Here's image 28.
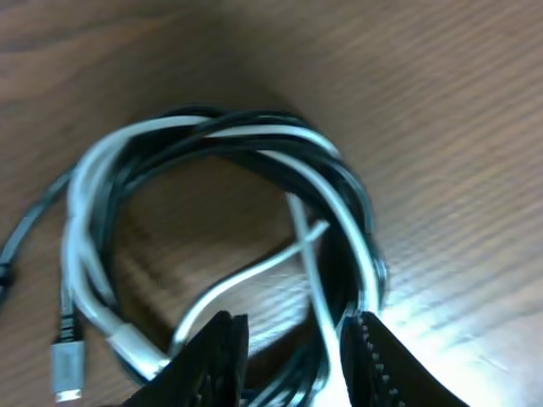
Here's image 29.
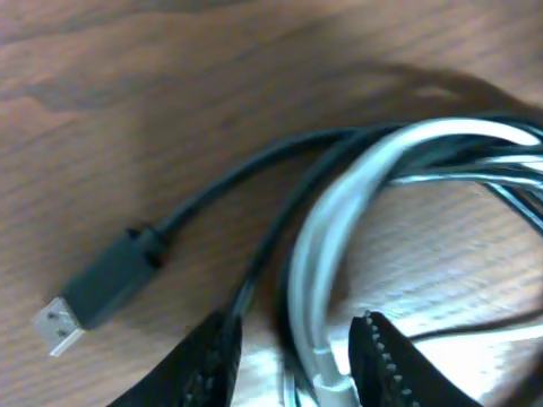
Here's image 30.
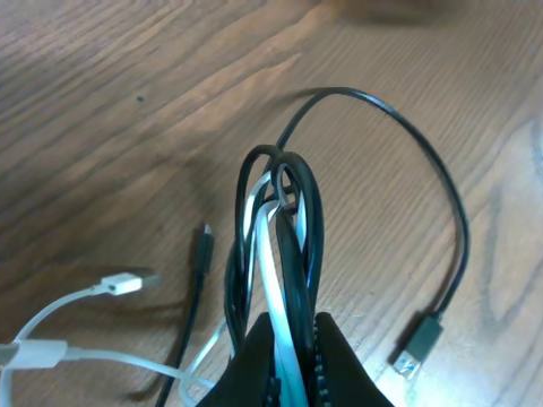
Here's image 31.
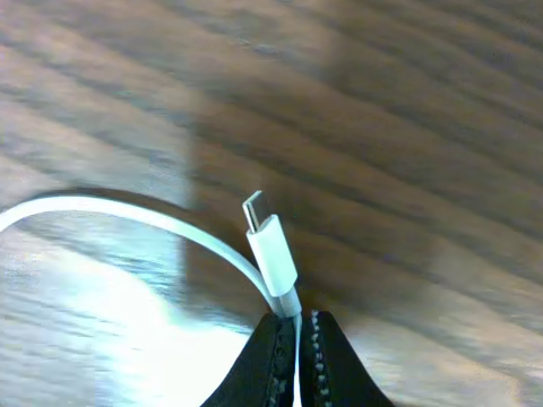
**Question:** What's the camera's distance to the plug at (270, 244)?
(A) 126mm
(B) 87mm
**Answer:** B

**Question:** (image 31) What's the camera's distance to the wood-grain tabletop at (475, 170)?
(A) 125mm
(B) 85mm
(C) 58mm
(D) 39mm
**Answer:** B

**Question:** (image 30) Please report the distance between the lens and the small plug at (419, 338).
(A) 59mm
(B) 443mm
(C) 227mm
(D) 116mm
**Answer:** C

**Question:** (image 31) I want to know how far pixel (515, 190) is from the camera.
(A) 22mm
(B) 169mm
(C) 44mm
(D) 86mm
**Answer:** D

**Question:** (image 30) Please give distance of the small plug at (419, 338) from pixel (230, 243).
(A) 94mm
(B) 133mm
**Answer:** B

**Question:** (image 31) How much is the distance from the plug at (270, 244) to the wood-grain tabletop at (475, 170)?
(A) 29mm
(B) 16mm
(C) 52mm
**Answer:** C

